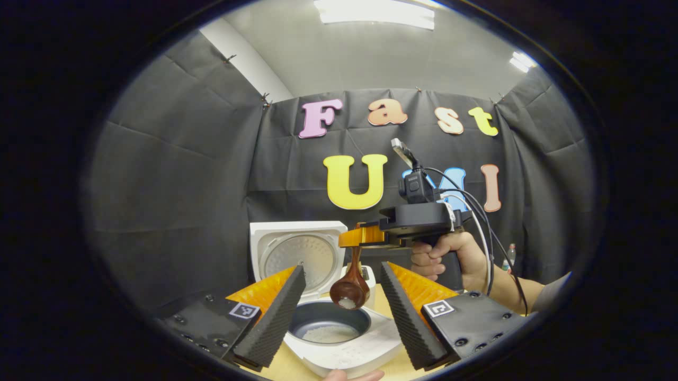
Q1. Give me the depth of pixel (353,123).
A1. That's 99.0 cm.

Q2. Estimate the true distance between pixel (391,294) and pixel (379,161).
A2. ~86.8 cm

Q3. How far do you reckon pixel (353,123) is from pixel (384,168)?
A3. About 39.2 cm, straight-line.

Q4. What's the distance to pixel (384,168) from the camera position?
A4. Approximately 89.4 cm.

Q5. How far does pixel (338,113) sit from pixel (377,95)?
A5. About 34.1 cm.

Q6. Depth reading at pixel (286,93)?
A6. 224.3 cm, roughly.

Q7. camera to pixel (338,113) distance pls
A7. Depth: 102.5 cm.

